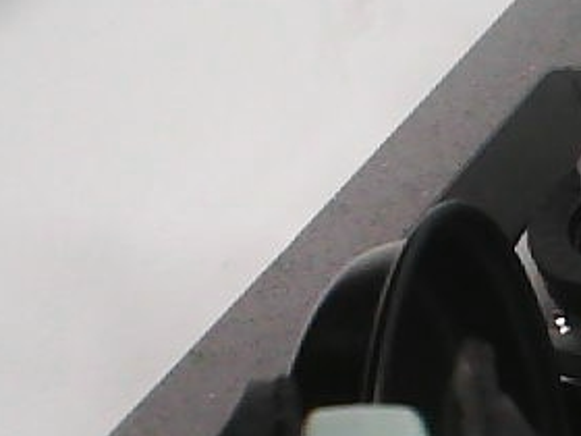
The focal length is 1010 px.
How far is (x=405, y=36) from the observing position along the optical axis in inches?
29.01

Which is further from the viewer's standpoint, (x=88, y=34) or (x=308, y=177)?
(x=308, y=177)

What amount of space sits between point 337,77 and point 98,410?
269 millimetres

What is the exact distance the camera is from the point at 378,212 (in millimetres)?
688

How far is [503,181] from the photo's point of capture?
0.633m

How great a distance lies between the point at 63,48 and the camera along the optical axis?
1.916ft

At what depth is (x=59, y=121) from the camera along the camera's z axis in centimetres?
58.8

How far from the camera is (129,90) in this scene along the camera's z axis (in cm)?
61.2

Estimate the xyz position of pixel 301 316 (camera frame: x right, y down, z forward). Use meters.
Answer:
(0.007, 0.062, 0.643)

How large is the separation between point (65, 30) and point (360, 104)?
222 mm

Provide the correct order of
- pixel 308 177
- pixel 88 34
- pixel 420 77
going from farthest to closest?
1. pixel 420 77
2. pixel 308 177
3. pixel 88 34

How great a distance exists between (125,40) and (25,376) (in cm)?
20.1

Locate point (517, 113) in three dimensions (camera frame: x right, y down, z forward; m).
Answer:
(0.156, -0.072, 0.687)

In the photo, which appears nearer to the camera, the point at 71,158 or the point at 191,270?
the point at 71,158

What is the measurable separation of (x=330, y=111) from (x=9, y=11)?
0.228m

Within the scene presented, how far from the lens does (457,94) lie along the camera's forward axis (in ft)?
2.493

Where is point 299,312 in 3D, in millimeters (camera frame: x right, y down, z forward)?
(6, 60, 649)

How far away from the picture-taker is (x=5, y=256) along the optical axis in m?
0.581

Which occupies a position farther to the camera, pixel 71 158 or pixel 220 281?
pixel 220 281

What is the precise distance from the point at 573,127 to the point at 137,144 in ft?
0.895

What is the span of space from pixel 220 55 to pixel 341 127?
110 mm

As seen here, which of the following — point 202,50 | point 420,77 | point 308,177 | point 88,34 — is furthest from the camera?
point 420,77

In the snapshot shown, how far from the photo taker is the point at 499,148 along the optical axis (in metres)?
0.665
